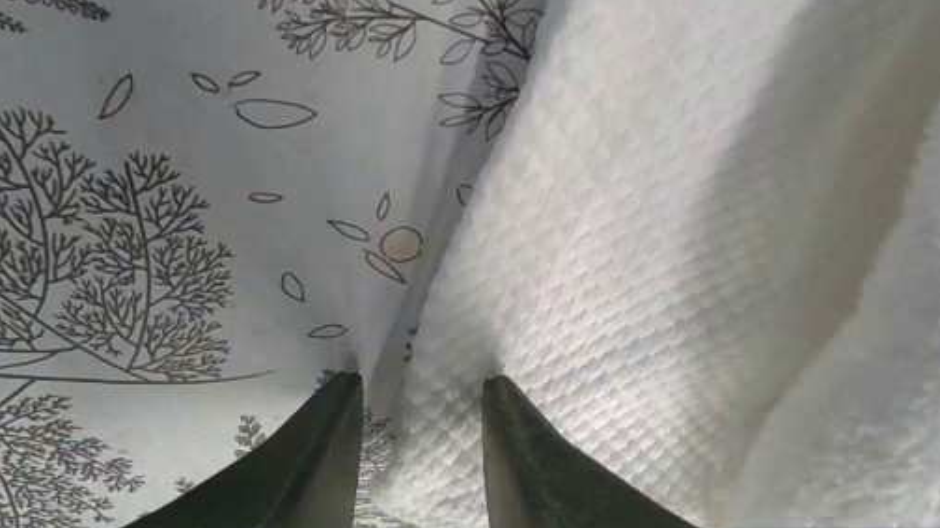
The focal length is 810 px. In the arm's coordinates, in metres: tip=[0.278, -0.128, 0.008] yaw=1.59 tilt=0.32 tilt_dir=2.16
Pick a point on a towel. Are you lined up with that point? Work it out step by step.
Towel: pixel (741, 277)
Where the gripper would land: (415, 375)
Error right in the image: about 0.065 m
Error up in the image: about 0.012 m
Image right, in the arm's axes = (cos(yaw), sin(yaw)) = (cos(1.59), sin(1.59)) = (-0.019, 1.000)
Image up, in the arm's axes = (-sin(yaw), cos(yaw)) = (-1.000, -0.019)
Move = error right * image right + error up * image up = 0.065 * (-0.019, 1.000) + 0.012 * (-1.000, -0.019) = (-0.013, 0.065) m
New position = tip + move = (0.278, -0.128) + (-0.013, 0.065) = (0.265, -0.063) m
Distance to move = sqrt((-0.013)^2 + 0.065^2) = 0.066 m
Lined up (within 0.02 m)? 0.066 >= 0.02, so no
